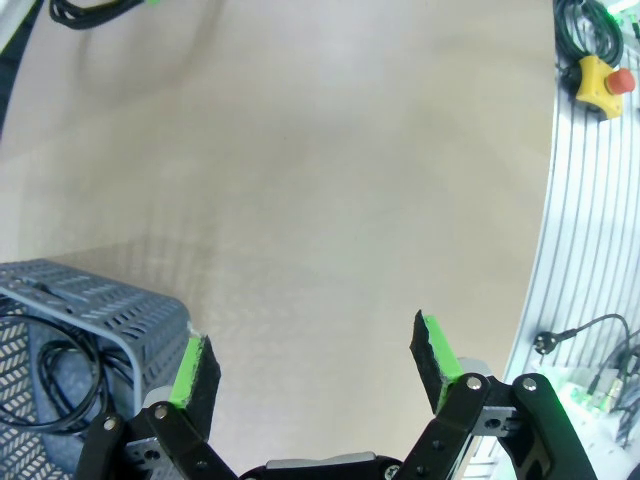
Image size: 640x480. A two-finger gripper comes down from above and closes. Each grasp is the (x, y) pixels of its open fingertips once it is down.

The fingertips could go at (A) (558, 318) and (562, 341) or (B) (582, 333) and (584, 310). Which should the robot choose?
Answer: A

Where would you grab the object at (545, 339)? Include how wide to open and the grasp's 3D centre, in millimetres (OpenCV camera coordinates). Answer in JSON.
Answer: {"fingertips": [[551, 316], [571, 341]], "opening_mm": 68, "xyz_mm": [366, 128, 460]}

